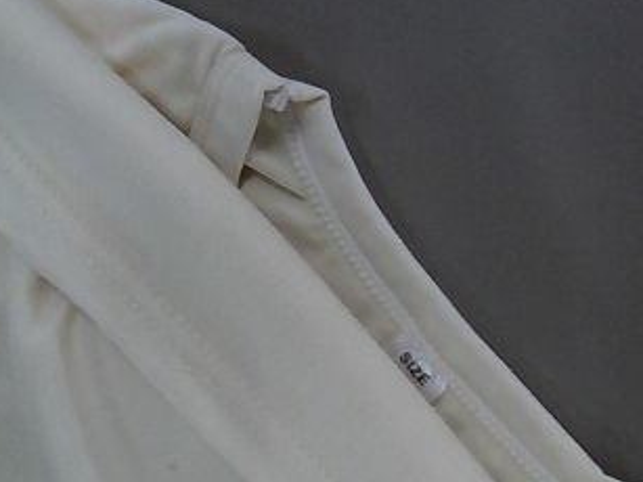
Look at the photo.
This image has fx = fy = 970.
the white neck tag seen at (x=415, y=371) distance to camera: 25.4 cm.
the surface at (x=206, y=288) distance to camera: 26.2 cm.
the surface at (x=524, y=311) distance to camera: 24.8 cm.
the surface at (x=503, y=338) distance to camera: 25.1 cm.
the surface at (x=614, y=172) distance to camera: 23.6 cm.
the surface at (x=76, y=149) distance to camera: 27.2 cm.
